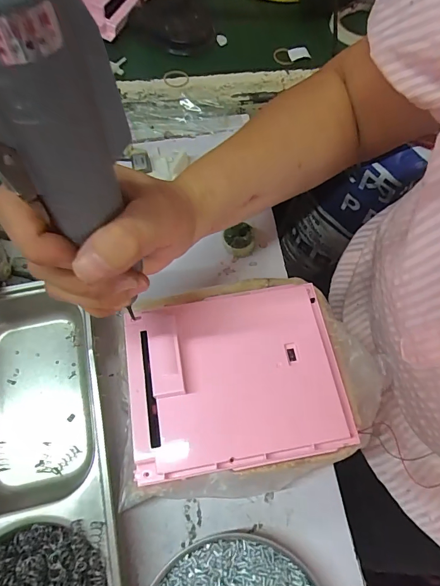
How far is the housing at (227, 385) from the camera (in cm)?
27.6
